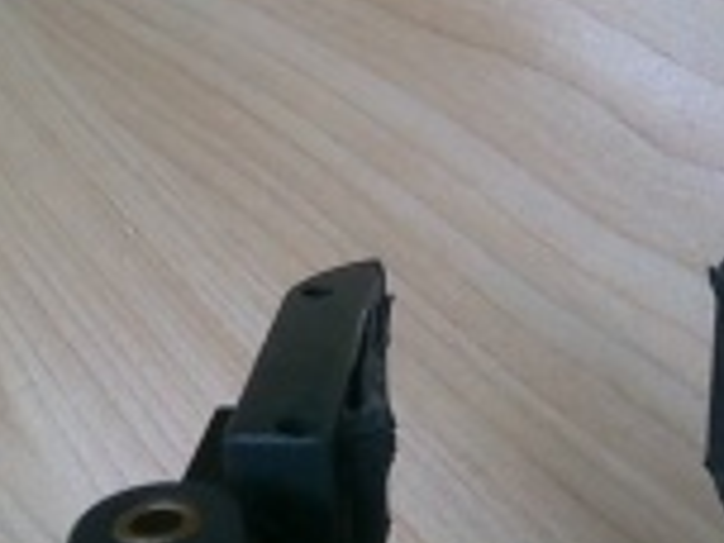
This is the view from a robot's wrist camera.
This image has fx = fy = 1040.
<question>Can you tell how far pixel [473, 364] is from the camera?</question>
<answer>Around 16.1 centimeters</answer>
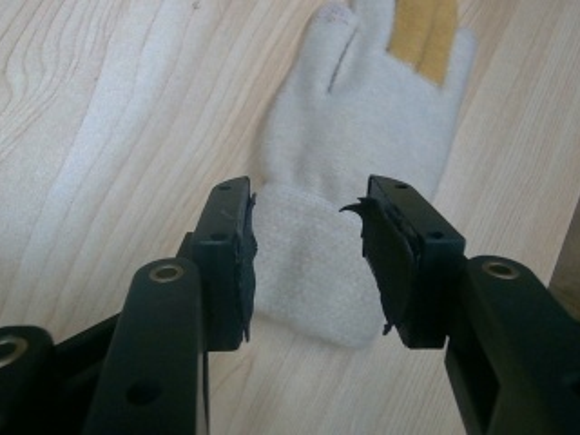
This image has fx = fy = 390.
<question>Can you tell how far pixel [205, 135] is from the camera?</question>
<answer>Around 18.7 centimeters</answer>
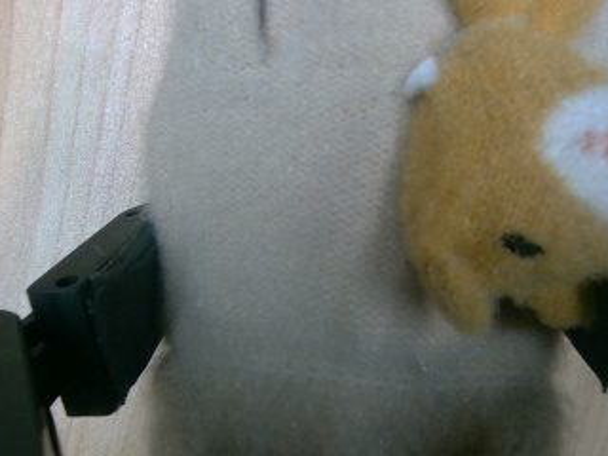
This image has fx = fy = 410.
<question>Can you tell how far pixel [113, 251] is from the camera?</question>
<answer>Around 6.9 centimeters</answer>
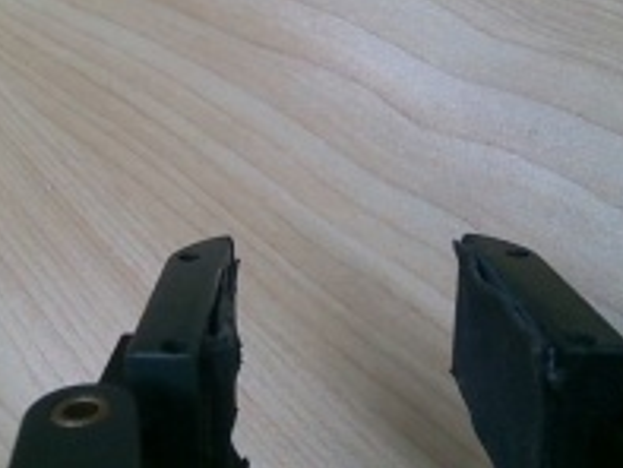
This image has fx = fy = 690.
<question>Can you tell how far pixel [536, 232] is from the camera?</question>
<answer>Around 14.3 centimeters</answer>
